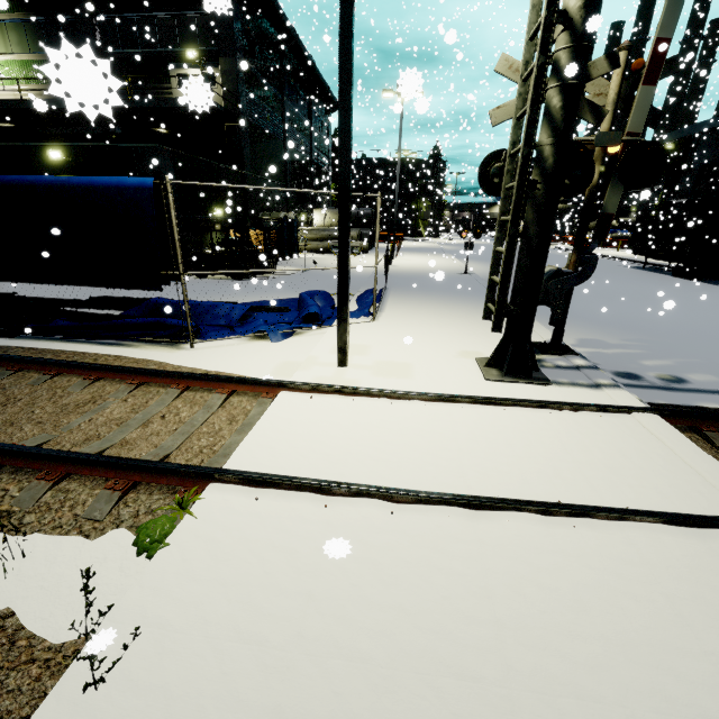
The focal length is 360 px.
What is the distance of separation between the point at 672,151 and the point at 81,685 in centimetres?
4776

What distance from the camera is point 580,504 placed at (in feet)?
10.5

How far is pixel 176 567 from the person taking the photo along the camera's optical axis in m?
2.65

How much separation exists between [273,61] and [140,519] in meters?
30.8

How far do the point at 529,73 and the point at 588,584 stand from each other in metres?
6.09

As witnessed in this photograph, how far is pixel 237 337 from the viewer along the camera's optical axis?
779cm

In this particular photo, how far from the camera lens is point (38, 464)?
3.68 metres

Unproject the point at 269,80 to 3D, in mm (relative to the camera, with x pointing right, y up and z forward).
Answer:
(-6140, 18953, 24406)

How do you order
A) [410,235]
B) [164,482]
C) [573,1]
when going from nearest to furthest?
[164,482] < [573,1] < [410,235]

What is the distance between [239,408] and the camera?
5.14m

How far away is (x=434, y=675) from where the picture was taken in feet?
6.77

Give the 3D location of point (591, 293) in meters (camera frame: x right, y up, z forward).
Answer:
(10.19, 2.89, 15.80)

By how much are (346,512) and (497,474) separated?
1.64 metres

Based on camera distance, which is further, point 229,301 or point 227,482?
point 229,301

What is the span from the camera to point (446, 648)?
2193mm

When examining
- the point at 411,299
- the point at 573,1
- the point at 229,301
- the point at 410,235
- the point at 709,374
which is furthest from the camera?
the point at 410,235

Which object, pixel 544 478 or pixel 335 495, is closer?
pixel 335 495

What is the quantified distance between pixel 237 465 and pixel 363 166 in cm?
6488

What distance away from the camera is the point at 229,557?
9.00 ft

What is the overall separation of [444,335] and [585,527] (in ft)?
18.5

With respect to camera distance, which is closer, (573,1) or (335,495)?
(335,495)

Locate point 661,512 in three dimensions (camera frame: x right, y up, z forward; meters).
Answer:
(2.65, -1.34, 3.15)

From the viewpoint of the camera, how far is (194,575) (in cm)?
259
